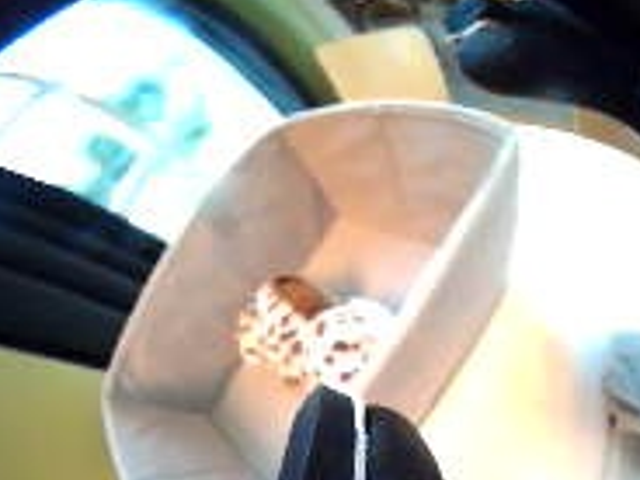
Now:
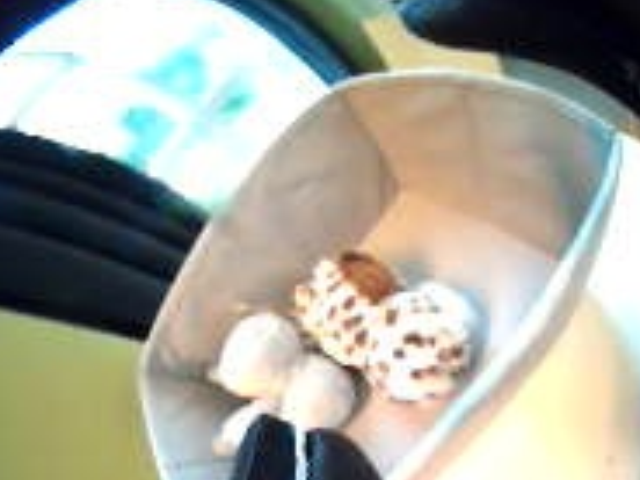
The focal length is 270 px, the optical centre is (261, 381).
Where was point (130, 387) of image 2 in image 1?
[96, 416]
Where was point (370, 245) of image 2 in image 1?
[308, 271]
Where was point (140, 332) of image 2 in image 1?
[103, 363]
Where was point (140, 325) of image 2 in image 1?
[103, 356]
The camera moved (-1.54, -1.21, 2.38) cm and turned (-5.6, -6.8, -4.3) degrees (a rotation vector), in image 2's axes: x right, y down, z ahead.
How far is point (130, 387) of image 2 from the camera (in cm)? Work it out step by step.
In image 1: (96, 416)
Lens distortion: too large to triangulate
Depth by eye ~ 38.5 cm
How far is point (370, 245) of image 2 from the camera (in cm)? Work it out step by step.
In image 1: (308, 271)
Lens distortion: too large to triangulate
Depth by eye ~ 26.6 cm
